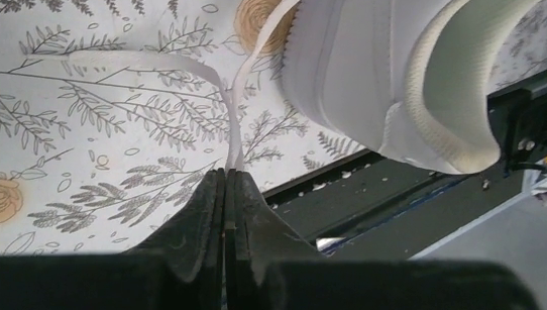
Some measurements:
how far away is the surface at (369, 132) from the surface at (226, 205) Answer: Roughly 0.132 m
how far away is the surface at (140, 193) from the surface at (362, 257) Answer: Roughly 0.213 m
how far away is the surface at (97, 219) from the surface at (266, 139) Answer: Roughly 0.115 m
